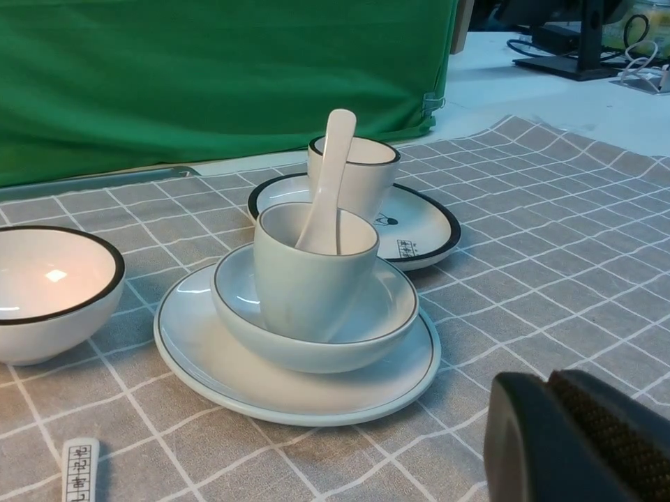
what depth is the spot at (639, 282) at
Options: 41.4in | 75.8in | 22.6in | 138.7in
22.6in
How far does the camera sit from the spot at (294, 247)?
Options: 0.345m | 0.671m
0.345m
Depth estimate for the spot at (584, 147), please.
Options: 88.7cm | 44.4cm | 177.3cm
88.7cm
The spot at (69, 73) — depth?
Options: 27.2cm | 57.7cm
57.7cm
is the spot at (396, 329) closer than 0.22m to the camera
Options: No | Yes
No
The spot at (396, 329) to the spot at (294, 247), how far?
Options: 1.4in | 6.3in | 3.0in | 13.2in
3.0in
